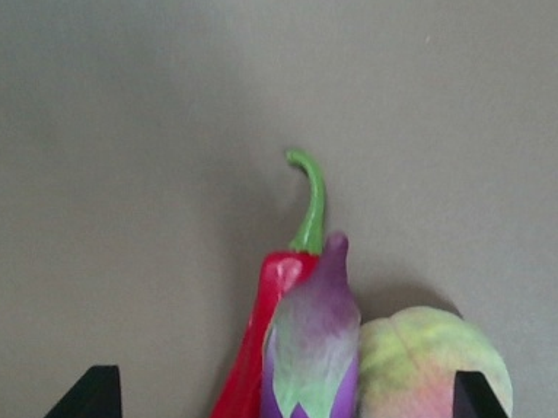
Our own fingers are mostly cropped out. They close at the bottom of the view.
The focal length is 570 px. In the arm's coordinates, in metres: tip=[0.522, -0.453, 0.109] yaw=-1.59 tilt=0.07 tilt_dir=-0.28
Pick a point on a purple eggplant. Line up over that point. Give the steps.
Purple eggplant: at (311, 350)
Going straight down, the gripper lands at: (292, 371)
Gap right in the picture ≈ 0.007 m
Gap up in the picture ≈ 0.008 m
Picture right, in the arm's axes = (cos(yaw), sin(yaw)) = (cos(-1.59), sin(-1.59)) = (-0.019, -1.000)
Picture up, in the arm's axes = (-sin(yaw), cos(yaw)) = (1.000, -0.019)
Move = gap right * picture right + gap up * picture up = 0.007 * (-0.019, -1.000) + 0.008 * (1.000, -0.019) = (0.008, -0.007) m
New position = tip + move = (0.522, -0.453) + (0.008, -0.007) = (0.530, -0.460) m
Distance to move = sqrt(0.008^2 + (-0.007)^2) = 0.011 m
Already lined up (within 0.02 m)? 0.011 < 0.02, so yes
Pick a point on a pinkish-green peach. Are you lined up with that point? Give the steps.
Pinkish-green peach: at (414, 350)
Going straight down, the gripper lands at: (292, 371)
Gap right in the picture ≈ 0.047 m
Gap up in the picture ≈ -0.003 m
Picture right, in the arm's axes = (cos(yaw), sin(yaw)) = (cos(-1.59), sin(-1.59)) = (-0.019, -1.000)
Picture up, in the arm's axes = (-sin(yaw), cos(yaw)) = (1.000, -0.019)
Move = gap right * picture right + gap up * picture up = 0.047 * (-0.019, -1.000) + (-0.003) * (1.000, -0.019) = (-0.004, -0.047) m
New position = tip + move = (0.522, -0.453) + (-0.004, -0.047) = (0.518, -0.500) m
Distance to move = sqrt((-0.004)^2 + (-0.047)^2) = 0.047 m
Lined up (within 0.02 m)? 0.047 >= 0.02, so no
